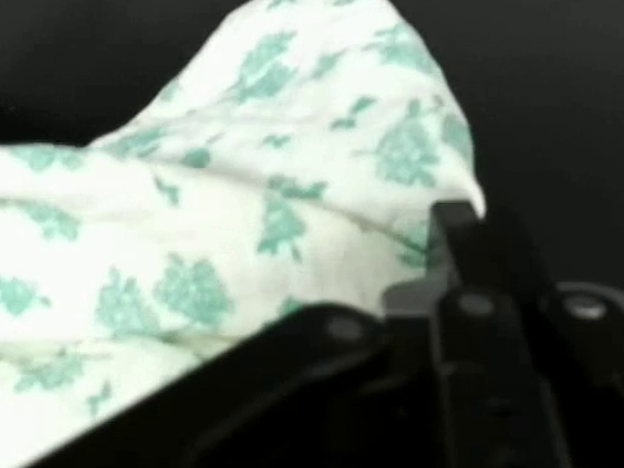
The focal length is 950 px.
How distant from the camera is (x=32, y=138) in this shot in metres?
0.376

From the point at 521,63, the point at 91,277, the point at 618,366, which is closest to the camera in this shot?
the point at 618,366

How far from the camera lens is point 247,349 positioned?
11.7 cm

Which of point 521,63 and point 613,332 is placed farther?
point 521,63

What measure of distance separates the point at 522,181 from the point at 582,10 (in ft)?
0.231

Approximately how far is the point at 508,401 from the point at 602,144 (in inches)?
11.44

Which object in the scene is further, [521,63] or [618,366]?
[521,63]

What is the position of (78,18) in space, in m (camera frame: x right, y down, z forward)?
(-0.089, -0.082, 0.355)

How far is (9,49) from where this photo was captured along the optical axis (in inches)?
14.21

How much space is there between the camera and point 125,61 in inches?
14.22

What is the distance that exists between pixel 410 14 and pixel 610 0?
0.074m

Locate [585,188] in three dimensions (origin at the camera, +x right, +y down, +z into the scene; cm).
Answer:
(10.9, -1.9, 37.8)

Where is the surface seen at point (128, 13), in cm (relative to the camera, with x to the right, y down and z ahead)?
(-7.0, -8.4, 35.4)

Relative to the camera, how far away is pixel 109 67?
36.3cm

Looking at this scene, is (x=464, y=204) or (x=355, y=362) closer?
(x=355, y=362)

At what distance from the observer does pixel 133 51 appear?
1.181 feet

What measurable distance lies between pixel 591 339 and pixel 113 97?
0.914 ft

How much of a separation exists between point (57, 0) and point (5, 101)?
0.047m

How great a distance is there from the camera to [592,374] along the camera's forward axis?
0.113m

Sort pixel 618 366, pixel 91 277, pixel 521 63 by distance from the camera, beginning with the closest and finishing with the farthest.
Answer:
pixel 618 366 → pixel 91 277 → pixel 521 63

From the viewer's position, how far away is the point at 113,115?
37.1 centimetres

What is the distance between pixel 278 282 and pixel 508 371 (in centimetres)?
6.8

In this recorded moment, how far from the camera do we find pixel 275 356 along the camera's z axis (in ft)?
0.379
